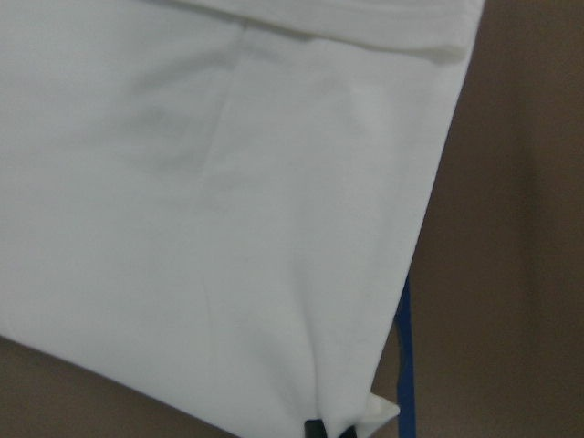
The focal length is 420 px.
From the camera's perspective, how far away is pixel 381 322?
0.208m

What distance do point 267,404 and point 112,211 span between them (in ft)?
0.486

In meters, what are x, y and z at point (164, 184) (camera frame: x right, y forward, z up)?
(-0.079, 0.260, 0.020)

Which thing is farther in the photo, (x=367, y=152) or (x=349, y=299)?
(x=367, y=152)

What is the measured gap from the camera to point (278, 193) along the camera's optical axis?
0.811 ft

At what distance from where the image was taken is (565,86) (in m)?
0.235

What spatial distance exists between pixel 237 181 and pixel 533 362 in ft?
0.658

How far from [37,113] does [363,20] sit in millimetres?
210

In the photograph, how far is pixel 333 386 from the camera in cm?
18.6

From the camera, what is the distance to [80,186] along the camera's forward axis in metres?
0.266

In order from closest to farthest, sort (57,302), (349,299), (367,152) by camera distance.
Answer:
(349,299)
(367,152)
(57,302)

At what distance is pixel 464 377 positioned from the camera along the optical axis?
0.802ft

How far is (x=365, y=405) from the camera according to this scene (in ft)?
0.576

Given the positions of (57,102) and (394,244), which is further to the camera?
(57,102)

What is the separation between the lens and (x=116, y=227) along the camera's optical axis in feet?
0.858

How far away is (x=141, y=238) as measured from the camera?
25.9cm

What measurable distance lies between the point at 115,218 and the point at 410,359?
0.198 metres

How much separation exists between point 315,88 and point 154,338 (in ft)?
0.578

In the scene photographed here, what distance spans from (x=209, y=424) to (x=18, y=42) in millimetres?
267

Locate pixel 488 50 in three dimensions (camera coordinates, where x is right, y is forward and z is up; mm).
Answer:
(111, 238, 95)

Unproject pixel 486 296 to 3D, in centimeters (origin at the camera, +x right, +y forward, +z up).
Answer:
(11.1, 24.2, -4.5)

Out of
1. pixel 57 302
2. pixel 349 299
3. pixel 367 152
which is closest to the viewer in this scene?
pixel 349 299

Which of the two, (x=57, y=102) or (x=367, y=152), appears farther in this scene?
(x=57, y=102)
